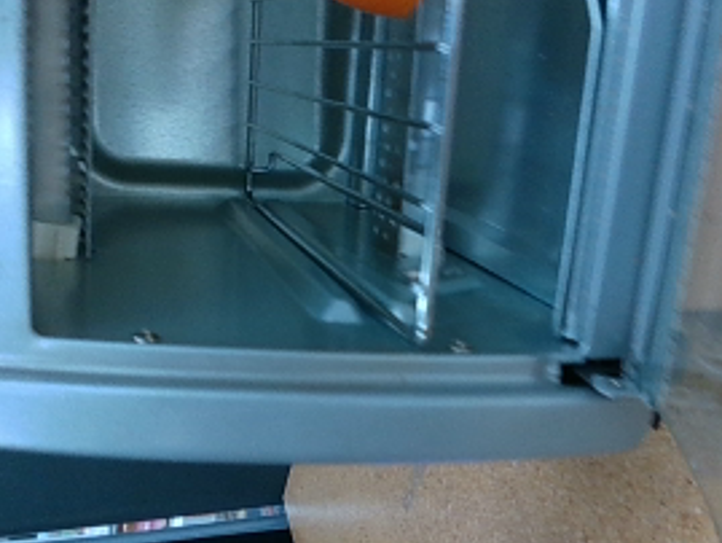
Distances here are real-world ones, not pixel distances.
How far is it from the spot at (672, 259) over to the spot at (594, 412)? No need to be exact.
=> about 4 cm
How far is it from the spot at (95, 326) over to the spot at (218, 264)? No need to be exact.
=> about 8 cm
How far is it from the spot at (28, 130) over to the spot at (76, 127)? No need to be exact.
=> about 9 cm
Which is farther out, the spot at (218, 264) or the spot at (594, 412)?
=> the spot at (218, 264)
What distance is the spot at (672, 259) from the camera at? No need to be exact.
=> about 21 cm
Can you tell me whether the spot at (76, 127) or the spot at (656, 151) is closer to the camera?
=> the spot at (656, 151)
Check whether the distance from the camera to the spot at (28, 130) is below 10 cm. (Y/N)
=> N
